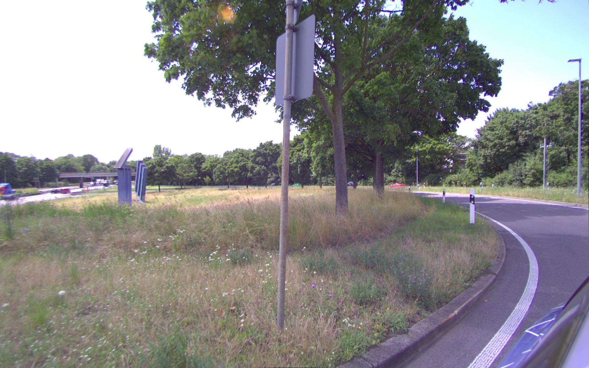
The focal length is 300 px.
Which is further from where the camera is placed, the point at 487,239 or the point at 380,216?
the point at 380,216

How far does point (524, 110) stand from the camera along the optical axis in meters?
56.5

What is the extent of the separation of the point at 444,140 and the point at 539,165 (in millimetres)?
21970

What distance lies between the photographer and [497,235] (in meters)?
7.97

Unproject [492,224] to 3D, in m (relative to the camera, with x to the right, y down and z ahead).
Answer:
(6.49, 1.37, 9.78)

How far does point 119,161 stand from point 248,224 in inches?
2576

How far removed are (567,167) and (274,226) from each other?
4816cm

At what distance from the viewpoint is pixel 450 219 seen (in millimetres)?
10868

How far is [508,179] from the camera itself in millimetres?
44794

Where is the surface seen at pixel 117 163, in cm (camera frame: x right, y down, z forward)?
(-3466, -329, 6097)

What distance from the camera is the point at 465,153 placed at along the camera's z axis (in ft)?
193

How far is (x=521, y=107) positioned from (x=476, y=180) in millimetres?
18625

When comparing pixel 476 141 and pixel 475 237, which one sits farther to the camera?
pixel 476 141

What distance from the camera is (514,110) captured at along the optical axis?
57.7 meters

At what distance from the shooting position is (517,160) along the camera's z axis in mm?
44837

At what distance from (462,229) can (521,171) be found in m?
43.8

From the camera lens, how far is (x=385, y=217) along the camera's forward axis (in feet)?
29.9

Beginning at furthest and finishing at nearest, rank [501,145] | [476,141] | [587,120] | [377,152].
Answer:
[476,141] > [501,145] > [587,120] > [377,152]

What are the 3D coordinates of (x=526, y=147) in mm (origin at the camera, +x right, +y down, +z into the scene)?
(35143, -4648, 45406)

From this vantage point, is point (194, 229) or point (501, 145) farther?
point (501, 145)

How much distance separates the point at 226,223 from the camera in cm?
765

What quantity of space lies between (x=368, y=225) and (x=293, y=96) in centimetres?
611

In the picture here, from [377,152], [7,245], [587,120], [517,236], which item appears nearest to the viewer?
[7,245]
